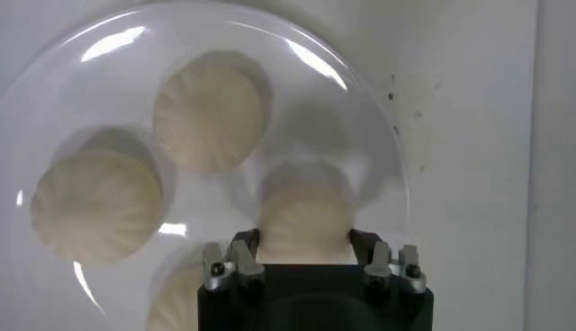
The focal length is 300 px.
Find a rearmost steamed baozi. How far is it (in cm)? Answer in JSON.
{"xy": [96, 206], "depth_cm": 20.6}
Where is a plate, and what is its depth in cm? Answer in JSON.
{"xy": [78, 99], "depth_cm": 20.5}
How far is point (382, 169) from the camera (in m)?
0.25
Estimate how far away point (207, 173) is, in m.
0.23
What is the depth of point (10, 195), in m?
0.20
